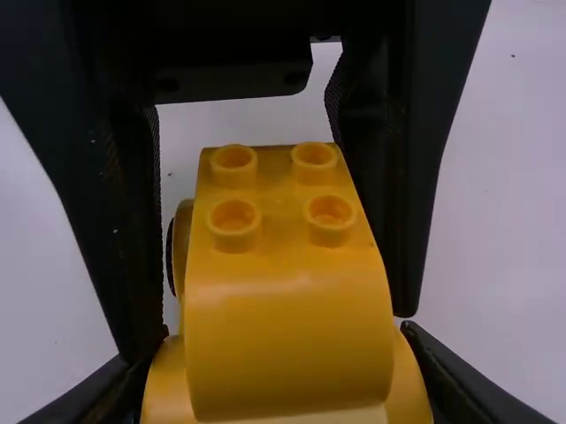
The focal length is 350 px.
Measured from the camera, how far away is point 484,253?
130 mm

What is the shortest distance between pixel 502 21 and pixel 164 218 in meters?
0.368

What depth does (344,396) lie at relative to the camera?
0.061 m

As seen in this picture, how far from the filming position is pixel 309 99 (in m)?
0.213

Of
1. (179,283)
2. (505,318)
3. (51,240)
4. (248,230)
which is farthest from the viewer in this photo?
(51,240)

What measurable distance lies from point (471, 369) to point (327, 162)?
0.164 ft

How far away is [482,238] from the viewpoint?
135mm

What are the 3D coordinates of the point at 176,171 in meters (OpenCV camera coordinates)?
(-0.050, -0.021, 0.162)

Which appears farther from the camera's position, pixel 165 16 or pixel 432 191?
pixel 165 16

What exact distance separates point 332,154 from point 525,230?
4.30 inches

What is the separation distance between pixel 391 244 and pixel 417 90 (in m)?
0.030

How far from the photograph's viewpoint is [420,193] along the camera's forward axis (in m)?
0.066

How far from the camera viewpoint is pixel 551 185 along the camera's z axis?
158 millimetres

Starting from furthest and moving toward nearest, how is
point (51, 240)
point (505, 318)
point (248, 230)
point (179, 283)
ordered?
1. point (51, 240)
2. point (505, 318)
3. point (179, 283)
4. point (248, 230)

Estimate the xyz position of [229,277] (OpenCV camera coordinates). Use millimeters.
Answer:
(-9, 10, 57)

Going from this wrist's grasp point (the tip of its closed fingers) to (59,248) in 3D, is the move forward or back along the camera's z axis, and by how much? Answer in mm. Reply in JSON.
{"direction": "forward", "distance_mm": 34}

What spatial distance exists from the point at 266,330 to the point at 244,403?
14 mm

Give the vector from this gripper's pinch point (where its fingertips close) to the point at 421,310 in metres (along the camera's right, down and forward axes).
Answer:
(0.044, -0.004, 0.018)

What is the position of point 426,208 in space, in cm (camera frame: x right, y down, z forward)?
(2.8, -0.1, 6.8)

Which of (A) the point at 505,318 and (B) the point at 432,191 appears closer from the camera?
(B) the point at 432,191

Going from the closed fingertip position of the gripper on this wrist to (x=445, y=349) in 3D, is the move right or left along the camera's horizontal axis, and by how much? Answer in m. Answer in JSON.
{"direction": "right", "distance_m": 0.034}

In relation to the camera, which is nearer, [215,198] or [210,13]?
[215,198]

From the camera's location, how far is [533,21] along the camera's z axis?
0.325 m

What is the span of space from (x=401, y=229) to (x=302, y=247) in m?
0.022

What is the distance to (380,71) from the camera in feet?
0.235

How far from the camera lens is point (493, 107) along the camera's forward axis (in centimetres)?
20.9

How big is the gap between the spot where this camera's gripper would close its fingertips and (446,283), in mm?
62
